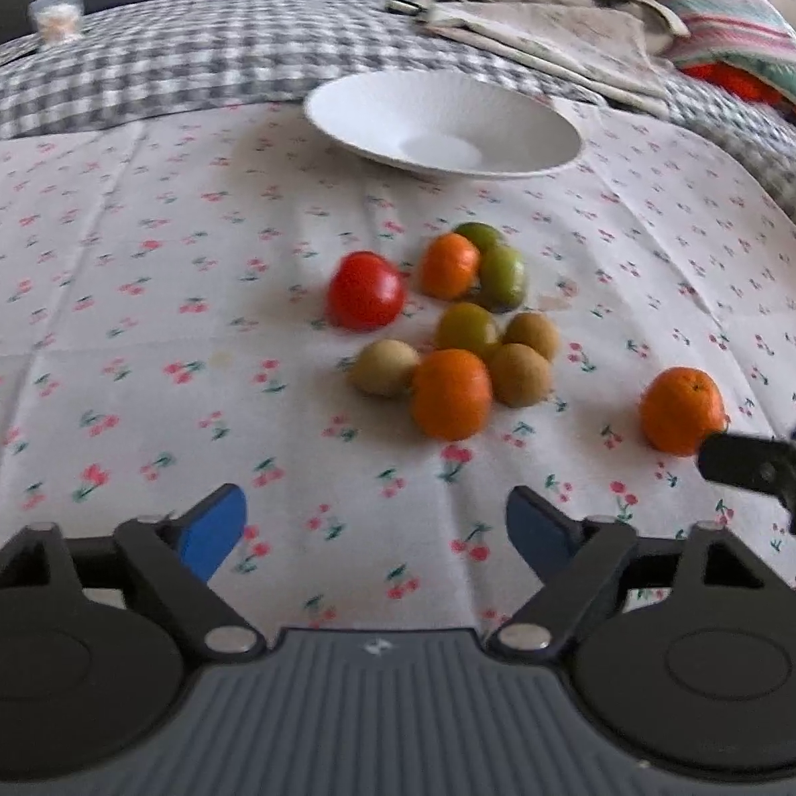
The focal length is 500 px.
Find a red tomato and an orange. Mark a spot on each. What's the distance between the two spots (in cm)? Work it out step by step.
Red tomato: at (367, 292), depth ~ 22.7 cm
Orange: at (452, 385), depth ~ 18.7 cm
Difference in the image plane ~ 5.3 cm
Depth difference = 22.7 - 18.7 = 4.0 cm
Straight-line distance = sqrt(difference in the image plane**2 + depth difference**2) = sqrt(5.3**2 + 4.0**2) = 6.6 cm
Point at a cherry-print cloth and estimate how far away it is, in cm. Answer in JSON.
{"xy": [106, 340], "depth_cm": 22.9}
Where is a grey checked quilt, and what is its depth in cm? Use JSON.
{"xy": [206, 49], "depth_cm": 39.4}
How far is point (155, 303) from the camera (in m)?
0.25
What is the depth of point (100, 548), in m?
0.08
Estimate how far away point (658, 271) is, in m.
0.29
